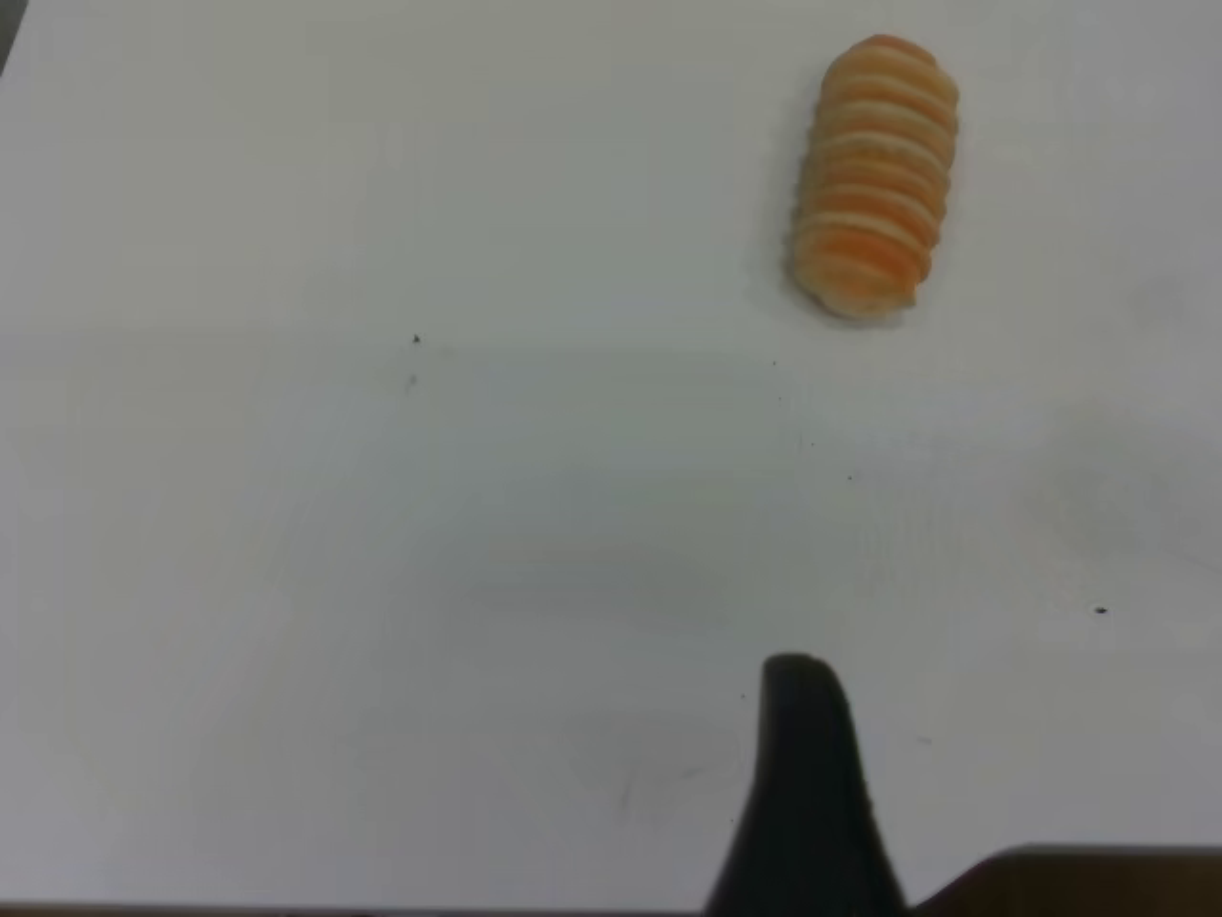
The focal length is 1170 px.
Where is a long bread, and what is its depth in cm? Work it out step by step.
Pixel: (877, 176)
Endpoints: (802, 166), (947, 190)
Span in pixels = sqrt((947 - 802)**2 + (190 - 166)**2) = 147 px
Physical span ~ 6.4 cm
Distance from the camera = focal length * physical span / span in pixels = 1170 * 6.4 / 147 = 50.9 cm
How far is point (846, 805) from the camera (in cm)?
9.6
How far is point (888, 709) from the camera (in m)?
0.43
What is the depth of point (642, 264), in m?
0.52
